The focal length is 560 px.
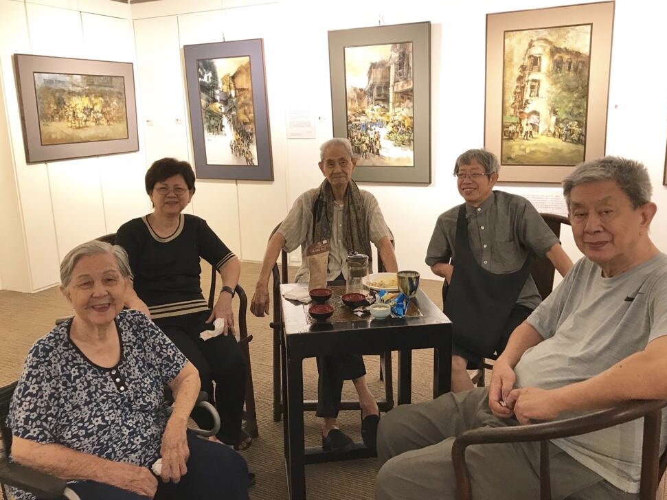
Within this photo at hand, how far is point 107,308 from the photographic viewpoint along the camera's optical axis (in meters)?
1.60

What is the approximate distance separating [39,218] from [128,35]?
2.14 metres

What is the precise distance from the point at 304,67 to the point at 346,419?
336 cm

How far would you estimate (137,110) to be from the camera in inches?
234

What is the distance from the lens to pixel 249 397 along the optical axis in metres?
2.60

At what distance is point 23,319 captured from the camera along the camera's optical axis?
4387 mm

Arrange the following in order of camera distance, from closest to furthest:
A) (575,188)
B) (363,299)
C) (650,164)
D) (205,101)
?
(575,188) → (363,299) → (650,164) → (205,101)

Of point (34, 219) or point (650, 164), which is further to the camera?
point (34, 219)

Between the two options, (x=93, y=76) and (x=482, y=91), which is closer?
(x=482, y=91)

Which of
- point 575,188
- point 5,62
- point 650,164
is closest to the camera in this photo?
point 575,188

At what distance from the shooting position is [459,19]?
431 centimetres

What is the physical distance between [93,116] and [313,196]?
3.66 metres

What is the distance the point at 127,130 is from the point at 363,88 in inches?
103

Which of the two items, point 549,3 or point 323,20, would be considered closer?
point 549,3

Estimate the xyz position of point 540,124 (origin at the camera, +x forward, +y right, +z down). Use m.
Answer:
(4.13, 1.54, -0.93)

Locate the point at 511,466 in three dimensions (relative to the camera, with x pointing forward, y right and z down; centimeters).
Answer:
(140, 45, 54)

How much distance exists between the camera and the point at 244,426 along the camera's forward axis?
8.83 feet

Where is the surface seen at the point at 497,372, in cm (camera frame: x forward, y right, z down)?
(170, 50, 37)

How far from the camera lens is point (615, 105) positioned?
3912 millimetres

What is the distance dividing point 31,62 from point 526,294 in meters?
4.55

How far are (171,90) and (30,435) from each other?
4.90 meters

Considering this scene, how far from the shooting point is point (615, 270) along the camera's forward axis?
1.47 m

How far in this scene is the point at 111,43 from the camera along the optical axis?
5.60 m
